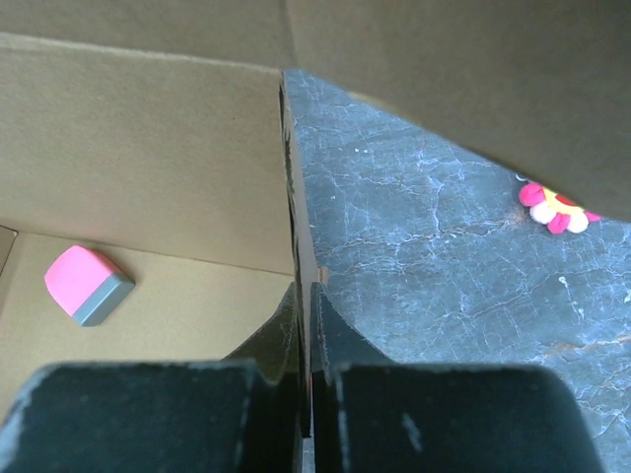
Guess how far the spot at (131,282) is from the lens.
About 28.8 centimetres

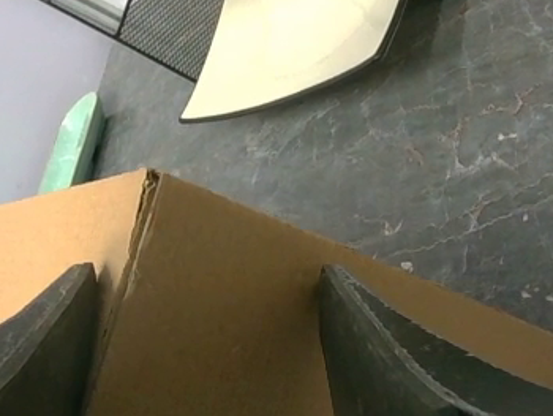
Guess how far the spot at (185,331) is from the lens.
About 13.0 centimetres

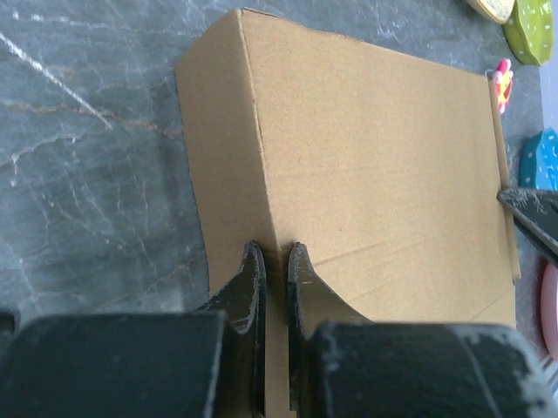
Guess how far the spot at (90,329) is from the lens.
About 3.3 centimetres

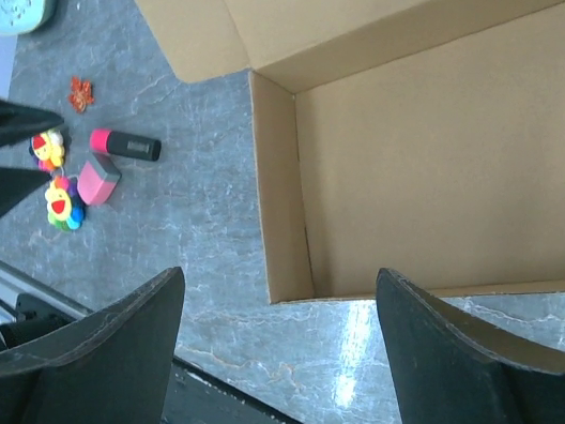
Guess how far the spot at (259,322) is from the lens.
About 37.6 centimetres

